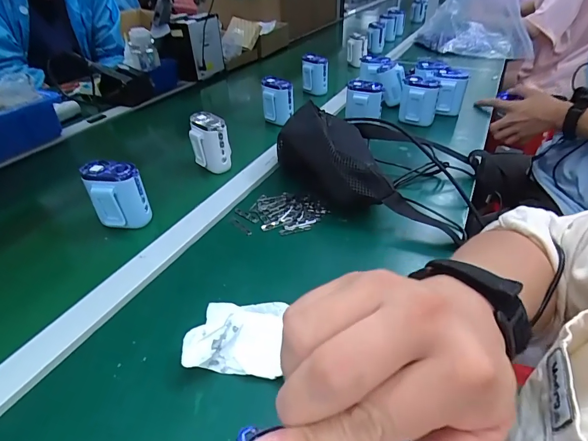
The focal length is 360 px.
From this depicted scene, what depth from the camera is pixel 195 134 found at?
571 millimetres

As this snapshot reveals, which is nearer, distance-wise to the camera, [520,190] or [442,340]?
[442,340]

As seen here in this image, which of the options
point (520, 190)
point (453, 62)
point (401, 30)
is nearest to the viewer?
point (520, 190)

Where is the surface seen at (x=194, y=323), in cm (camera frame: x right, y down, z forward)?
(-9.7, 10.1, 35.5)

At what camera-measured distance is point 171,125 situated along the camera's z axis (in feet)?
3.161

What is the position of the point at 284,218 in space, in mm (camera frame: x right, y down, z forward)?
(-13, -2, 490)

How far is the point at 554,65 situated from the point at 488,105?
3.198 feet

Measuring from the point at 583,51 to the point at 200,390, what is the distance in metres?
1.827

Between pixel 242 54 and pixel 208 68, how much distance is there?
19.1cm

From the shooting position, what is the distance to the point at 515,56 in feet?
3.669

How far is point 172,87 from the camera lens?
38.13 inches

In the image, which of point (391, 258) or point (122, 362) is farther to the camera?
point (391, 258)

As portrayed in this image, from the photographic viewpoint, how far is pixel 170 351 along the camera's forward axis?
0.336 meters

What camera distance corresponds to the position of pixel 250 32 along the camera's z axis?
1.153m

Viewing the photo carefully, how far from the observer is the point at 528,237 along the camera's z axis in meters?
0.293

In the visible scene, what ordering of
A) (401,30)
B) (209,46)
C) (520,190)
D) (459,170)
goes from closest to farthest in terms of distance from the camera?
(459,170) → (520,190) → (209,46) → (401,30)

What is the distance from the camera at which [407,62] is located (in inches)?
43.36

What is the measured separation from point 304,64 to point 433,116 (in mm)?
343

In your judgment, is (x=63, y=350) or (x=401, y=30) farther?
(x=401, y=30)

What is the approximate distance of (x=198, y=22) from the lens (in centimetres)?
94.5

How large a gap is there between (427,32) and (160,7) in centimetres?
84.2

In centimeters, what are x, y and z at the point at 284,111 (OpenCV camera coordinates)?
(-1.9, -22.4, 74.4)

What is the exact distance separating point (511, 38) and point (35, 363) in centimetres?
136.4
